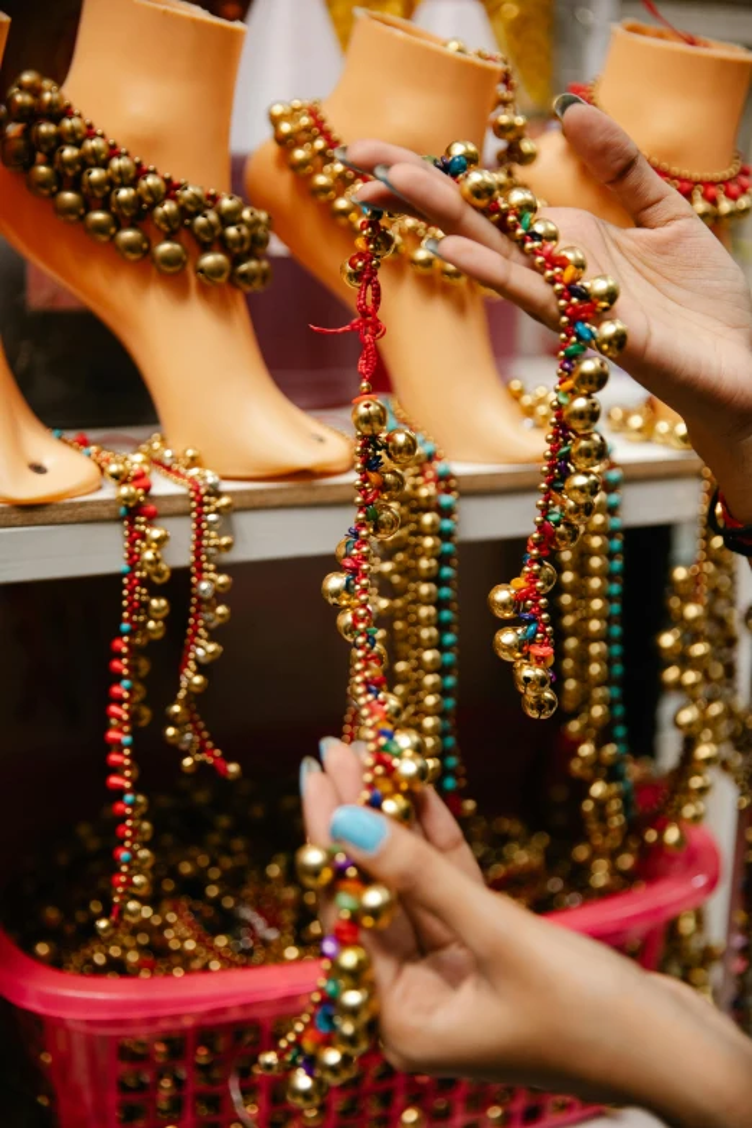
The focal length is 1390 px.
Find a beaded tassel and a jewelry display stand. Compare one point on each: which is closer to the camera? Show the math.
Beaded tassel: pixel (366, 721), depth ≈ 39.8 cm
Jewelry display stand: pixel (411, 303), depth ≈ 54.9 cm
Comparison: 39.8 < 54.9
Answer: beaded tassel
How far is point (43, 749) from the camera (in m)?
0.65
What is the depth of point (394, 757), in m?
0.39
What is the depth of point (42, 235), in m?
0.50
